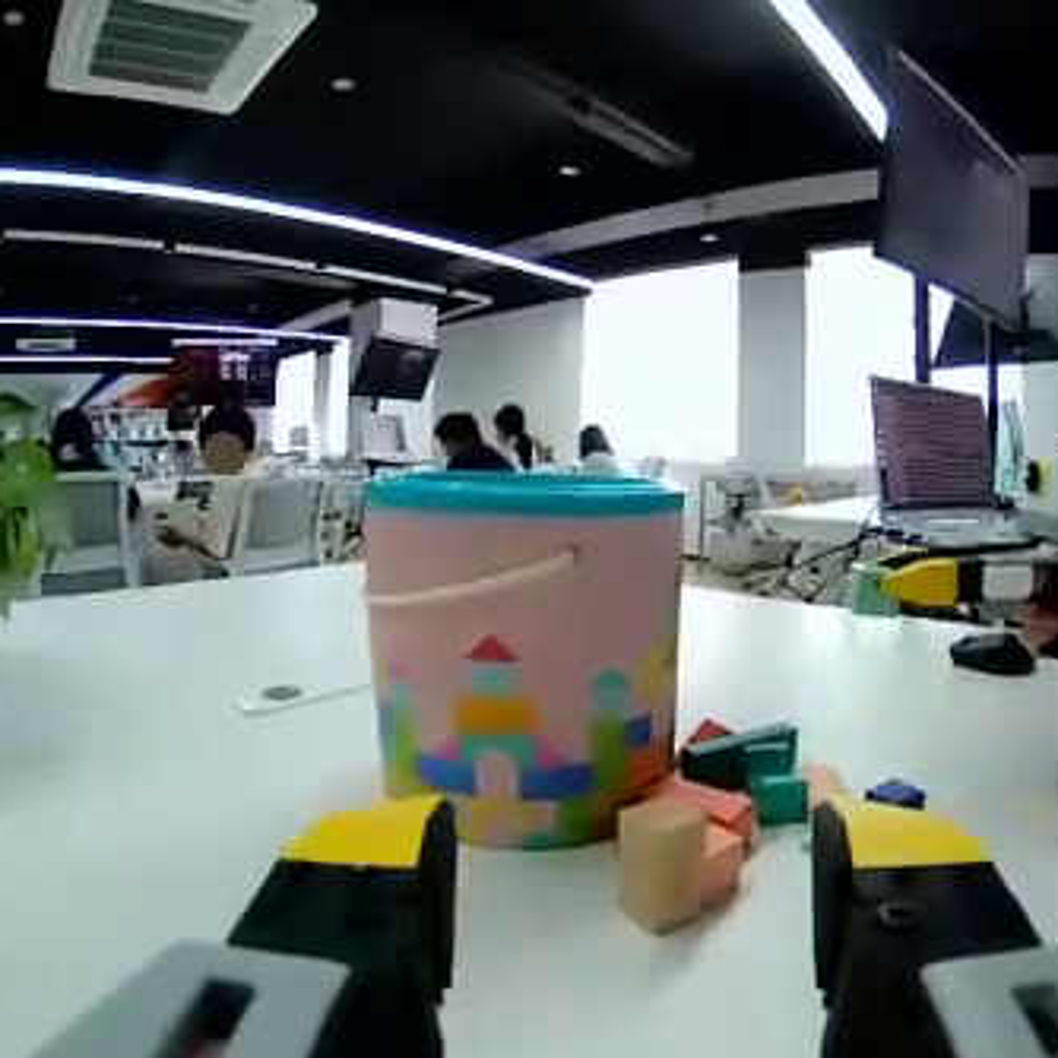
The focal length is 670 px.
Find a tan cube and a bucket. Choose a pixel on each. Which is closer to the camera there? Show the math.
Tan cube: at (660, 837), depth ≈ 26.7 cm
Bucket: at (521, 587), depth ≈ 32.3 cm
Comparison: 26.7 < 32.3
Closer to the camera: tan cube
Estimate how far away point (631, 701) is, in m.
0.353
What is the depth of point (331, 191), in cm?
400.9
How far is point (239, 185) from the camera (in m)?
3.622
